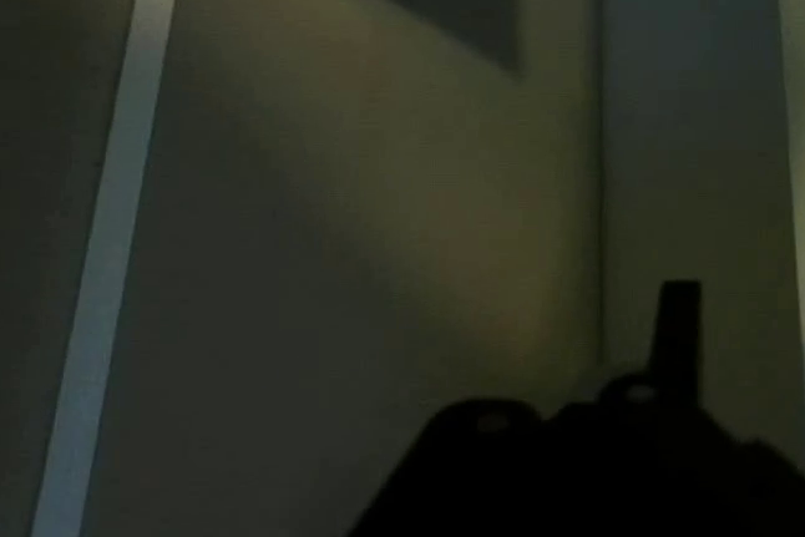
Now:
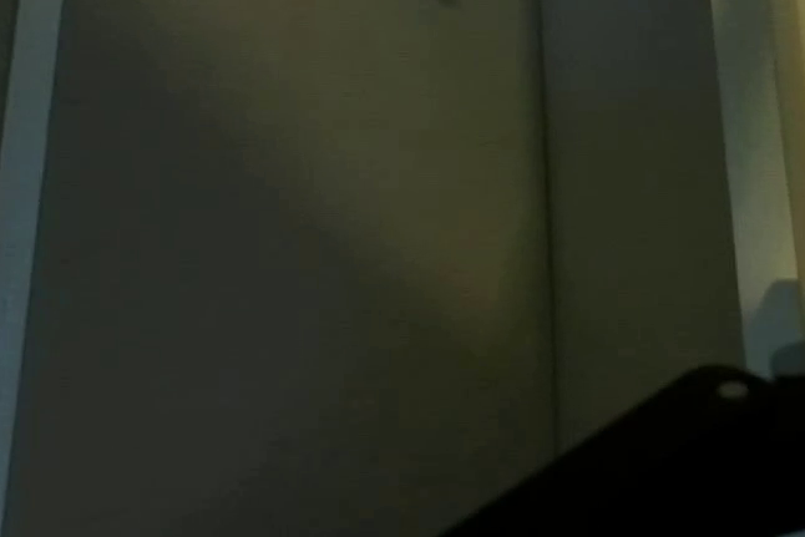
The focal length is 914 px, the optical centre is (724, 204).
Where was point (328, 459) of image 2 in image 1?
hidden
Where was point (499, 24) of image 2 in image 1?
[560, 99]
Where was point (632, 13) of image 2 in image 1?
[689, 92]
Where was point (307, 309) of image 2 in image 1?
[360, 379]
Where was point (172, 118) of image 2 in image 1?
[249, 191]
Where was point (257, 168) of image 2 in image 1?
[323, 239]
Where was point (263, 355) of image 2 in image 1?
[315, 424]
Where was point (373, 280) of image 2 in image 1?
[424, 351]
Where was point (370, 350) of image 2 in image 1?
[417, 421]
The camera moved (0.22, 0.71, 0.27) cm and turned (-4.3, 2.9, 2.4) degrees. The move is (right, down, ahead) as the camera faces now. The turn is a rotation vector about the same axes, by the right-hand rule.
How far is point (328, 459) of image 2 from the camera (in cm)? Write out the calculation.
In image 1: hidden, so can't triangulate
Estimated depth ≈ 33.0 cm
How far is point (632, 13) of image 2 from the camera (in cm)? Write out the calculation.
In image 1: (689, 92)
Lens distortion: small
Corrected for the turn = (689, 92) rotated by (4.3, -2.9, -2.4) degrees = (636, 24)
Disparity in y = 24 - 13 = 11 px
Pixels from centre = 24 - 204 = -180 px
Depth = (focal length * move down - pixels from centre * move ahead) / disparity = (914 * 0.71 - (-180) * 0.27) / 11 = (648.94 - (-48.6)) / 11 = 697.54 / 11 = 63.4 cm
